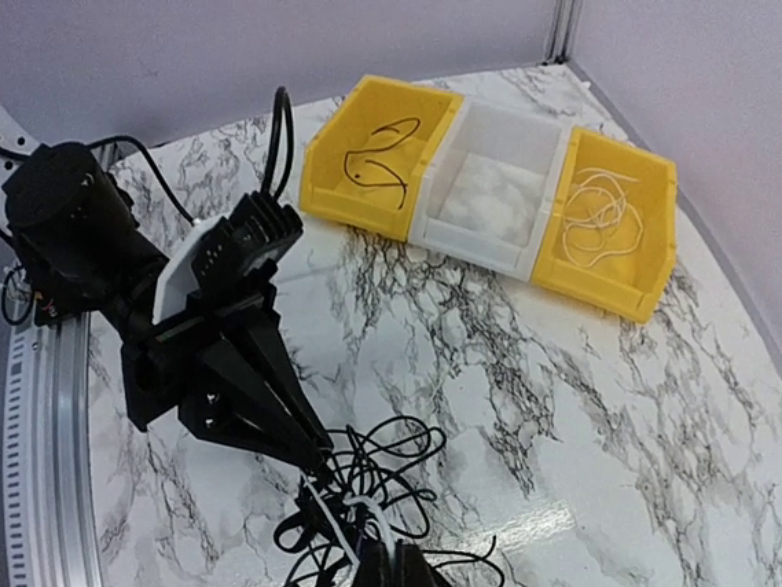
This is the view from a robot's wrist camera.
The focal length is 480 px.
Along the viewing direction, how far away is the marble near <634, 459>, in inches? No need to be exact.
About 14 inches.
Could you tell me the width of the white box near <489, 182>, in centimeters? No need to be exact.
I'd say 12 centimeters.
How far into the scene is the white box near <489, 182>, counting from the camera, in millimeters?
The depth is 510 millimeters.
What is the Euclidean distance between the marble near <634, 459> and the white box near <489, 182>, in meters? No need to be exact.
They're about 0.33 meters apart.
